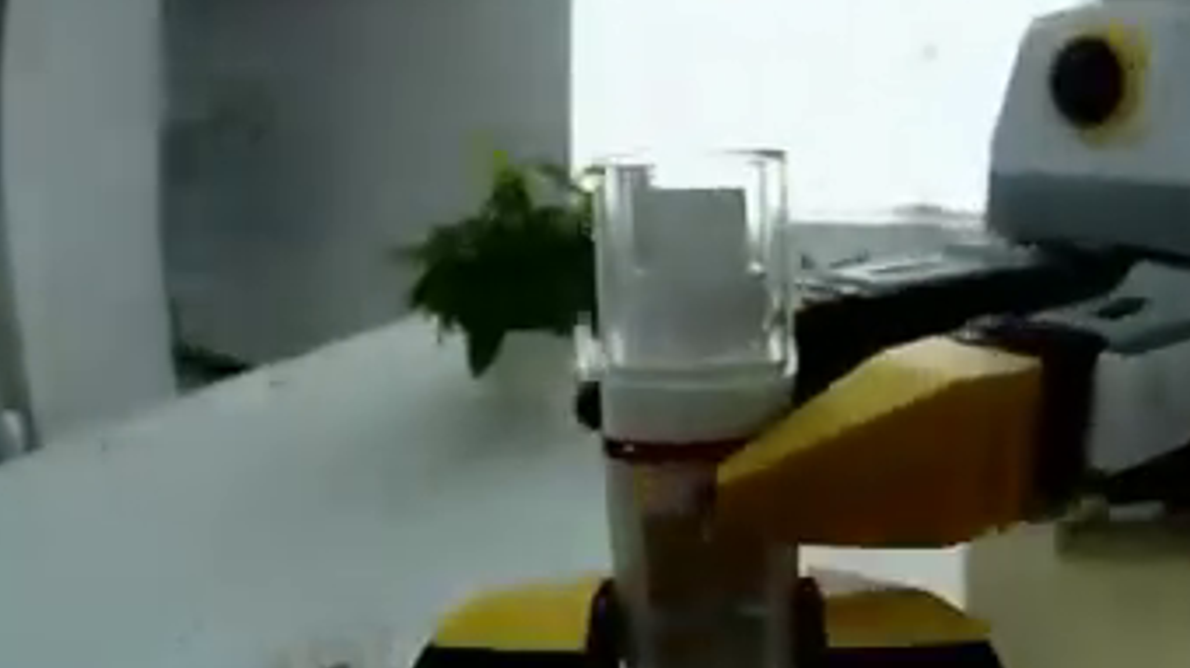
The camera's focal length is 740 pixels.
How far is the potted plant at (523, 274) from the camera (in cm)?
103.8
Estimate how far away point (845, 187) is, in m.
2.30
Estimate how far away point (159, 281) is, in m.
2.40
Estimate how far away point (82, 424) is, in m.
2.01
